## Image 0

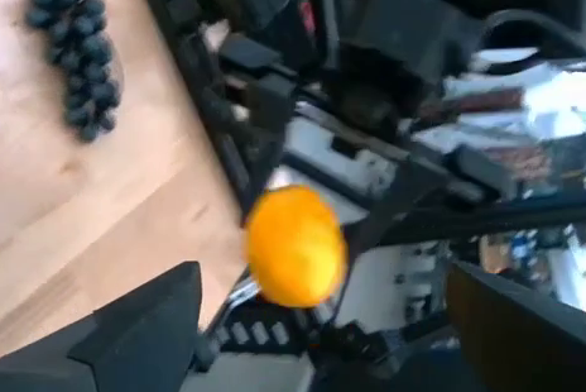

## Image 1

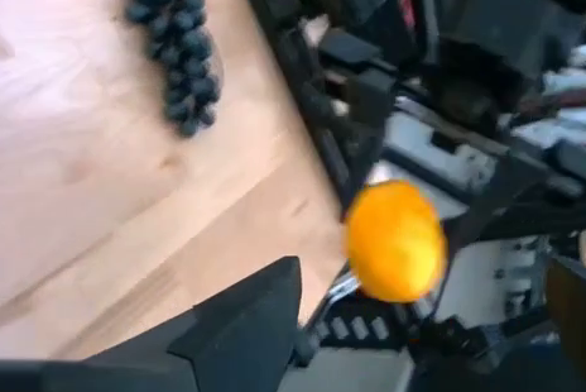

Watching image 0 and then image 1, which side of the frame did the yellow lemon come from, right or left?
left

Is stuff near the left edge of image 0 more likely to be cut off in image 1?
no

